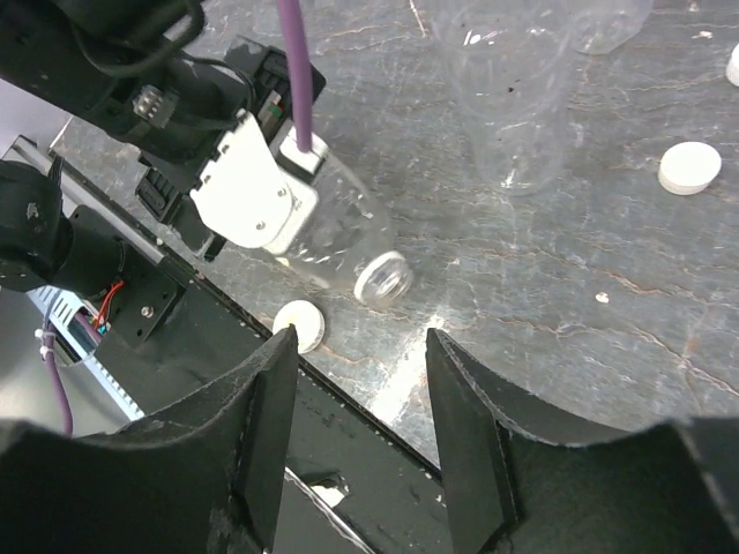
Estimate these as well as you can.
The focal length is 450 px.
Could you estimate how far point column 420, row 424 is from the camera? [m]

0.304 m

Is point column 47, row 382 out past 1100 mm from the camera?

no

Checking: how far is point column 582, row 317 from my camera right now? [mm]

287 mm

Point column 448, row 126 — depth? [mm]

366 mm

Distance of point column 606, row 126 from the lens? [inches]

12.5 in

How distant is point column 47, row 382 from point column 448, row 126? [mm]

452 mm

